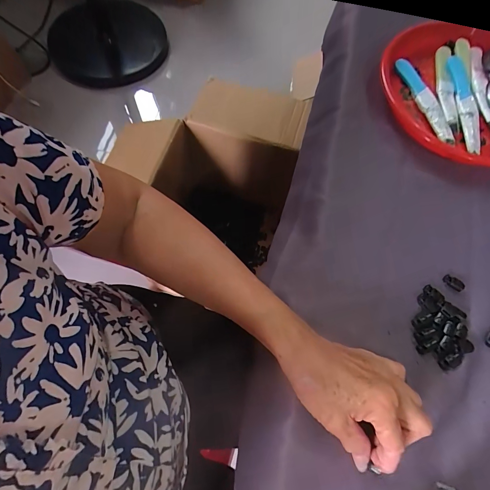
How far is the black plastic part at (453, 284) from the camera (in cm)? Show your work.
Edges: (443, 276), (464, 289)
True size across the view ≈ 2.7 cm
Size in the image = sqrt((464 - 443)^2 + (289 - 276)^2) = 25 px
Focal length ≈ 300 px
Distance = focal length * true size / size in the image = 300 * 2.7 / 25 = 32.4 cm
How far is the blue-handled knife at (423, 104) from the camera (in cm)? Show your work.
Edges: (399, 58), (452, 143)
True size across the view ≈ 13.9 cm
Size in the image = sqrt((452 - 399)^2 + (143 - 58)^2) = 100 px
Distance = focal length * true size / size in the image = 300 * 13.9 / 100 = 41.7 cm
